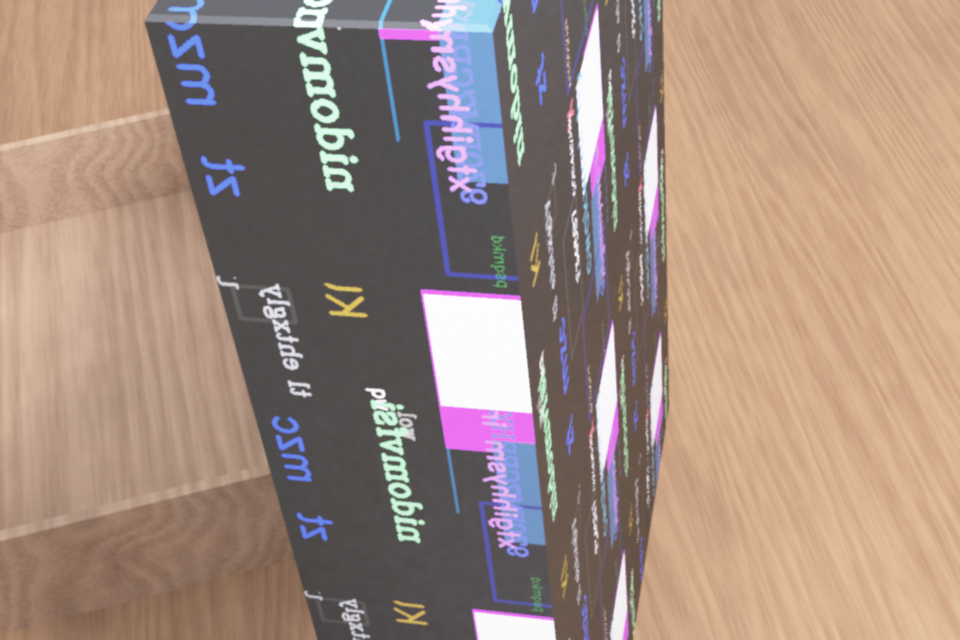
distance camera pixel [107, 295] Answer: 62.0 cm.
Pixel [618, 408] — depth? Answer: That's 40.2 cm.
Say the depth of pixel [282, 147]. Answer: Estimated at 24.4 cm.
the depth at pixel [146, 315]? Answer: Its depth is about 60.9 cm.
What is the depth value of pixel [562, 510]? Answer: Roughly 31.9 cm.
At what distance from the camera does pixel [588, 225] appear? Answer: Somewhere near 32.7 cm.
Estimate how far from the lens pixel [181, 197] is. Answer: 66.1 cm.
